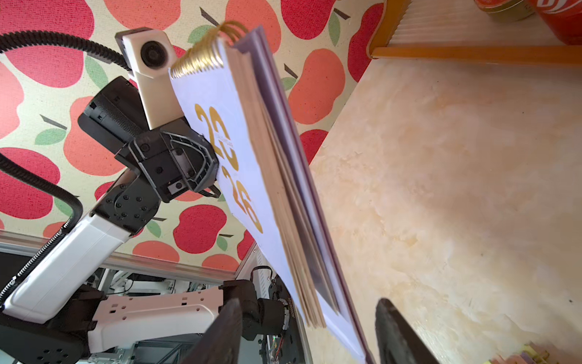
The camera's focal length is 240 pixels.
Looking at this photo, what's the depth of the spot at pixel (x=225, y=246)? Along the camera's viewing axis, the spot at pixel (x=225, y=246) is 84.2 cm out.
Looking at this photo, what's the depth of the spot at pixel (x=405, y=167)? Along the camera's viewing axis, the spot at pixel (x=405, y=167) is 38.8 cm out.
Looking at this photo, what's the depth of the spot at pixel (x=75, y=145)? Along the camera's viewing axis, the spot at pixel (x=75, y=145) is 58.5 cm out.
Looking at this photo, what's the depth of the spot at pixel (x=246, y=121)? Along the camera's viewing axis, the spot at pixel (x=246, y=121) is 7.7 cm out.
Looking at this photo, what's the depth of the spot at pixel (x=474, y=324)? Along the camera's viewing axis, the spot at pixel (x=474, y=324) is 24.9 cm out.
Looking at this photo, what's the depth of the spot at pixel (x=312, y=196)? Along the camera's viewing axis, the spot at pixel (x=312, y=196) is 8.5 cm out.
